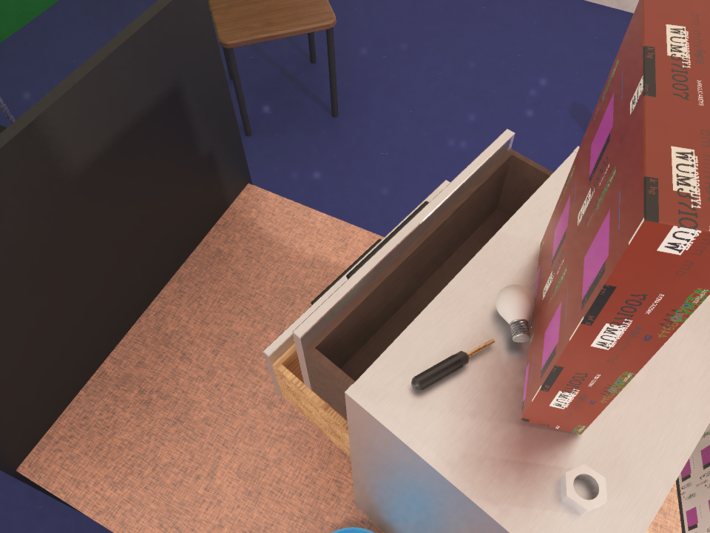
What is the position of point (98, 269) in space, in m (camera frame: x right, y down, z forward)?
(-0.423, 0.004, 0.980)

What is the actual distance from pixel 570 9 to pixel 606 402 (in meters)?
2.98

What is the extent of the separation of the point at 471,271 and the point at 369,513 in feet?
1.54

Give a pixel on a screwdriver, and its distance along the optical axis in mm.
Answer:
(444, 368), 549 mm

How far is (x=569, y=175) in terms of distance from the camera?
54.7cm

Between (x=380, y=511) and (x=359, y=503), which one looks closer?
(x=380, y=511)

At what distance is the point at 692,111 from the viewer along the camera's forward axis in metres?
0.34

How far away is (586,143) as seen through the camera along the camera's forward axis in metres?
0.49

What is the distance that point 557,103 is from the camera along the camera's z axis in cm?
258.1

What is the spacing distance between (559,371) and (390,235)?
346 mm

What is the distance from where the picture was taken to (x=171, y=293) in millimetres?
1168

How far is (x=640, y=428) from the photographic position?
0.53m

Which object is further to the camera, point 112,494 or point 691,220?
point 112,494

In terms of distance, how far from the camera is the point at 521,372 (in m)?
0.56

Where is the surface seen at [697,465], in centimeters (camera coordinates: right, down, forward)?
(43.5, 25.3, 75.6)

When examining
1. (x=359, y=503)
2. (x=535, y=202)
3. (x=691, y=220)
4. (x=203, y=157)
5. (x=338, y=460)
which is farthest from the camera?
(x=203, y=157)

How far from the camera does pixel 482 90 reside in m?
2.64

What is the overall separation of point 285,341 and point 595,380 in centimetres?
42.6
